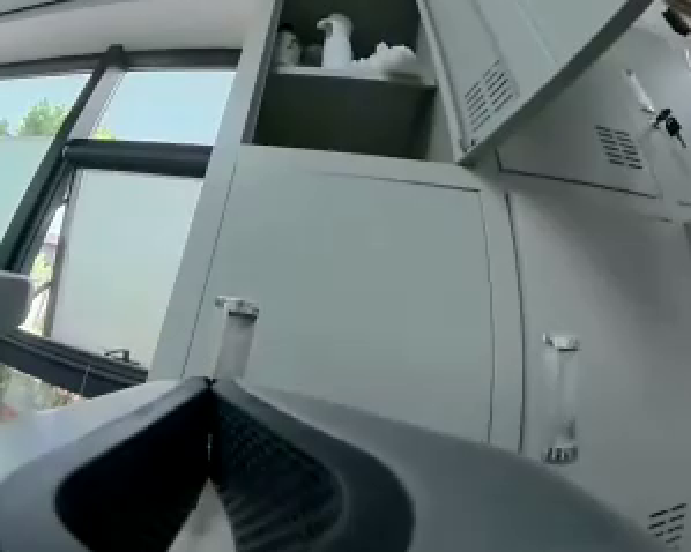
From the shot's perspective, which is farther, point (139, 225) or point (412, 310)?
point (139, 225)

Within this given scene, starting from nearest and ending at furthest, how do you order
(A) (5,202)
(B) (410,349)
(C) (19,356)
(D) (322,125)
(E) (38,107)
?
(B) (410,349)
(D) (322,125)
(C) (19,356)
(A) (5,202)
(E) (38,107)

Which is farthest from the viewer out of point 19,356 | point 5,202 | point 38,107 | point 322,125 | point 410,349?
point 38,107

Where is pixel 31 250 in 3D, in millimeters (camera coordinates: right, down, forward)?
(-1108, -47, 921)

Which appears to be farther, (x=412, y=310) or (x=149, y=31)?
(x=149, y=31)

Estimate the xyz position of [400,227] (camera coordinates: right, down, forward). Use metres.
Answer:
(0.053, -0.045, 0.343)

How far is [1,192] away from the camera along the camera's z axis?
3.379ft

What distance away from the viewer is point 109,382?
83.3 centimetres

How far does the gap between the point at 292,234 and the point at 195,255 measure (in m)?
0.094

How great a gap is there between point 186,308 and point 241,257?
6.8 cm

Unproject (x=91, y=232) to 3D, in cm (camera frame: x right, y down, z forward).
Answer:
(-96.7, -14.3, 110.3)

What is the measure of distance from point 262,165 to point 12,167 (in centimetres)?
164.8

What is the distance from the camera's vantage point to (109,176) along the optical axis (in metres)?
1.161

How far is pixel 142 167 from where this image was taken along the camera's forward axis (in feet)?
3.647

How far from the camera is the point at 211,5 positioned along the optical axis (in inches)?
44.91

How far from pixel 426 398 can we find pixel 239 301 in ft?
0.566

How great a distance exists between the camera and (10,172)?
41.94 inches

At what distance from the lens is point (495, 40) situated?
35.4cm

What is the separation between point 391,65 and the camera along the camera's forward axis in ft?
1.579

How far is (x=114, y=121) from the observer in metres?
1.240

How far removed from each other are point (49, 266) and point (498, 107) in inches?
58.45

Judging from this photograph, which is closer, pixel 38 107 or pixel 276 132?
pixel 276 132

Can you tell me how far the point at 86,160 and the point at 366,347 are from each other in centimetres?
135.4
